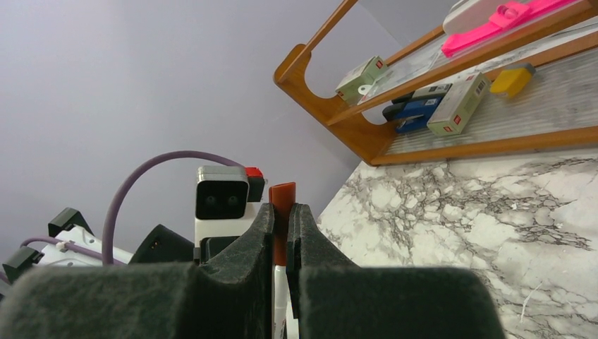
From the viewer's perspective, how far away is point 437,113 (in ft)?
1.748

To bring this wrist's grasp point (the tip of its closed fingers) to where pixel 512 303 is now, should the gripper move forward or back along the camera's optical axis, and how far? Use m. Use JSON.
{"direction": "forward", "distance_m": 0.138}

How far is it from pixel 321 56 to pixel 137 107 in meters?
0.464

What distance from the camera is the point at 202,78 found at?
0.727 meters

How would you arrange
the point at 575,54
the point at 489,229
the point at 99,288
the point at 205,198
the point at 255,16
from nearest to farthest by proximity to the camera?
1. the point at 99,288
2. the point at 205,198
3. the point at 489,229
4. the point at 575,54
5. the point at 255,16

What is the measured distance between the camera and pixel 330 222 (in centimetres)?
71.2

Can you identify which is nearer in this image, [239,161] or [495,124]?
[495,124]

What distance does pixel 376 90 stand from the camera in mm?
501

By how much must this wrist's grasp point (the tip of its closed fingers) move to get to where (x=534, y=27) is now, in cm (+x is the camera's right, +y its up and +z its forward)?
(20.7, 14.1, 11.0)

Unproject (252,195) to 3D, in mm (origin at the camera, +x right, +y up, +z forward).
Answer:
(-44, -21, 271)

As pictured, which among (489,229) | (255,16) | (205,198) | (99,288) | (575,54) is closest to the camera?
(99,288)

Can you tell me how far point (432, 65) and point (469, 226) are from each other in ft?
0.691

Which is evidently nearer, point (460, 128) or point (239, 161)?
point (460, 128)

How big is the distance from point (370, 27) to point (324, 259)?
85.6 centimetres

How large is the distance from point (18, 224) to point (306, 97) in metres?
0.695

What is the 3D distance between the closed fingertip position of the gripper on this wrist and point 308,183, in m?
0.668

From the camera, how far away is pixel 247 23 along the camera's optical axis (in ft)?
2.424

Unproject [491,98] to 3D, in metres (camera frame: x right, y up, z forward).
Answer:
(0.309, 0.119, 0.493)

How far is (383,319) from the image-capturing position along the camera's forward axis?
0.031m

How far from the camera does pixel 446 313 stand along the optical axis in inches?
1.22

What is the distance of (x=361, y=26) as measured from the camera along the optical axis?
2.644 feet

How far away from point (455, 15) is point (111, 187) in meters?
0.751

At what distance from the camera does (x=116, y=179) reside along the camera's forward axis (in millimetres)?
708

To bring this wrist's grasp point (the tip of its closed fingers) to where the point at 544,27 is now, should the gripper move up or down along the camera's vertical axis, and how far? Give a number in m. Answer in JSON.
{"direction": "up", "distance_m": 0.138}

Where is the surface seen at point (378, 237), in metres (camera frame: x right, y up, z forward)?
(0.133, -0.113, 0.526)

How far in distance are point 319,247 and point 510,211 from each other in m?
0.356
